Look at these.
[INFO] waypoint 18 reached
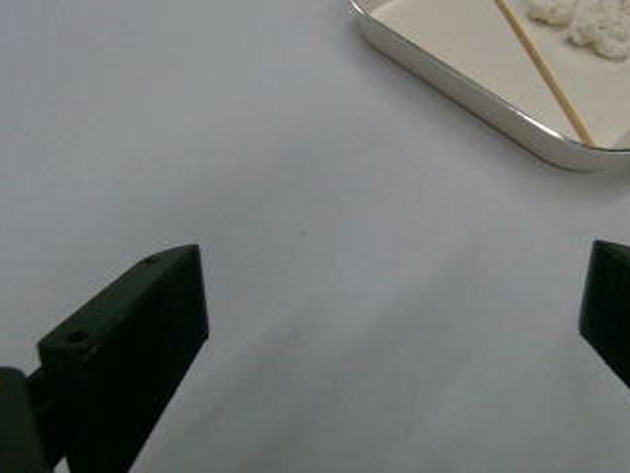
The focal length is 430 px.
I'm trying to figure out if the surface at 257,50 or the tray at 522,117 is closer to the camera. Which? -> The tray at 522,117
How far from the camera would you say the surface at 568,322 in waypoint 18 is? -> ~12.9 cm
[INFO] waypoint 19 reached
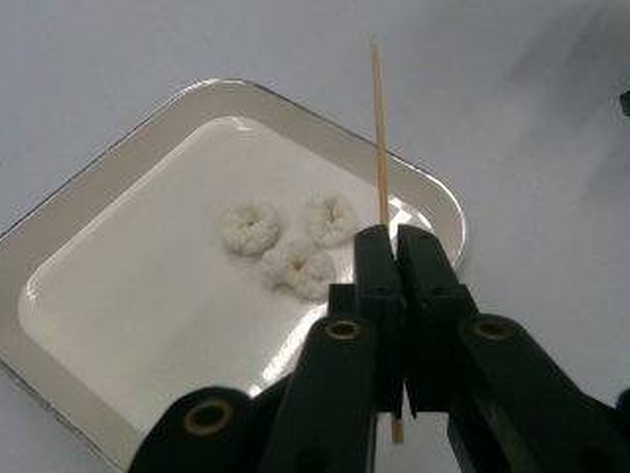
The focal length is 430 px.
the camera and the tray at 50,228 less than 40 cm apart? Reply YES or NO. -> YES
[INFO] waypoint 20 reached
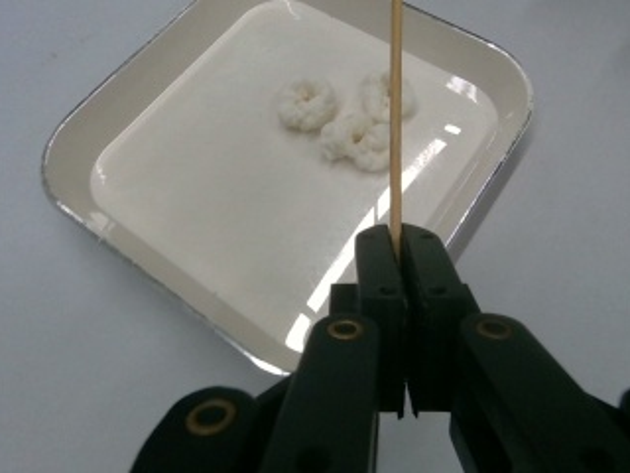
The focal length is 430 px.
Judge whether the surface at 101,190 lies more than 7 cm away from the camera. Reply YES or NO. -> YES
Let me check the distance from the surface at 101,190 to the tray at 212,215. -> ~4.9 cm
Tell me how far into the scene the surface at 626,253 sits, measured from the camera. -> ~14.8 cm
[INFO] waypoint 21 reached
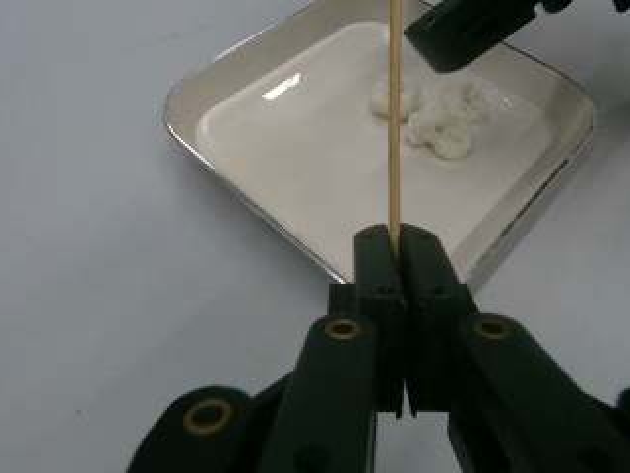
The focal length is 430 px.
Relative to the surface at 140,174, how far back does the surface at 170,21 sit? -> ~5.9 cm
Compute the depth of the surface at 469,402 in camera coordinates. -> ~6.7 cm
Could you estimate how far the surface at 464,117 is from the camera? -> ~19.4 cm
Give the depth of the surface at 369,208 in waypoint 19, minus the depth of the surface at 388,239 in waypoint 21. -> 9.3 cm
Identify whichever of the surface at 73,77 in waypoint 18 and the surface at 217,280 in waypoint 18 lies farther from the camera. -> The surface at 73,77 in waypoint 18
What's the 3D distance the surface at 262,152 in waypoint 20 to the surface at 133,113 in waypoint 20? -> ~6.1 cm
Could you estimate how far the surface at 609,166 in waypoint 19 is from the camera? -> ~20.2 cm
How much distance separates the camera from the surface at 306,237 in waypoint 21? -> ~17.0 cm
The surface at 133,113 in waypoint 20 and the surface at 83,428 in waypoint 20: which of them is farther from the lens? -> The surface at 133,113 in waypoint 20
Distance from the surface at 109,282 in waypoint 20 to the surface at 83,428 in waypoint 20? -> ~5.1 cm
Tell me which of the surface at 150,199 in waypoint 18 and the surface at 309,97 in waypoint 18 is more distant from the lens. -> The surface at 309,97 in waypoint 18
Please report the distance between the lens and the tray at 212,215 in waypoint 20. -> ~17.1 cm
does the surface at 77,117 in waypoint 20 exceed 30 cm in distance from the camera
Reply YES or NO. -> NO
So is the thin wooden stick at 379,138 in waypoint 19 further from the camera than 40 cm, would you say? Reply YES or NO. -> NO
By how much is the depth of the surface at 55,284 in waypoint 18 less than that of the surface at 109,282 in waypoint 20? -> 2.5 cm
